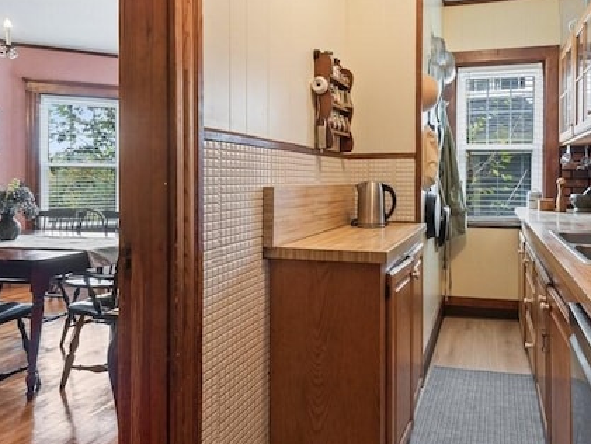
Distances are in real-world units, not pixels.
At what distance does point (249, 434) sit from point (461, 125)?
318cm

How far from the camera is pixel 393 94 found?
2.70m

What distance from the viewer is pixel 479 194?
13.5 ft

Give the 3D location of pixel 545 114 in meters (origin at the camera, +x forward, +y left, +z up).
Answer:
(3.74, -2.00, 0.86)

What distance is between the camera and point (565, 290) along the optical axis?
145 centimetres

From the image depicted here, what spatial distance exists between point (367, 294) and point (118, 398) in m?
0.80

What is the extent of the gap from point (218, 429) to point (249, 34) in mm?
1262

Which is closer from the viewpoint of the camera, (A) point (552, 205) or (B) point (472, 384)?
(B) point (472, 384)

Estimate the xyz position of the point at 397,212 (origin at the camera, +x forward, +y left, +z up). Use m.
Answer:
(2.74, -0.58, 0.05)

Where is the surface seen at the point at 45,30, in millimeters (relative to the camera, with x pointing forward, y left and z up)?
(4910, 2343, 1826)

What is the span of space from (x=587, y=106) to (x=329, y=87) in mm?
1539

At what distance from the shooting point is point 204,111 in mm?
1424

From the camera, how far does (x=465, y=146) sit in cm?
407

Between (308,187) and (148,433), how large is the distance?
42.5 inches

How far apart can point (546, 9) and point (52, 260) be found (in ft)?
12.8

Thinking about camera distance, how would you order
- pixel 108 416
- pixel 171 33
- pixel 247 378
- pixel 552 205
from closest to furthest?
pixel 171 33, pixel 247 378, pixel 108 416, pixel 552 205

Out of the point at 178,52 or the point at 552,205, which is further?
the point at 552,205

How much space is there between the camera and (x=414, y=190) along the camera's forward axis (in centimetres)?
268

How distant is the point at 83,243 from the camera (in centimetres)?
339

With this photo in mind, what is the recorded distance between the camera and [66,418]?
2562mm

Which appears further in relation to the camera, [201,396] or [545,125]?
[545,125]

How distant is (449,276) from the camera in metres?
4.08

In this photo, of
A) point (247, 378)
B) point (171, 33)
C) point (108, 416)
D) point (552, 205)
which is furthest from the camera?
point (552, 205)
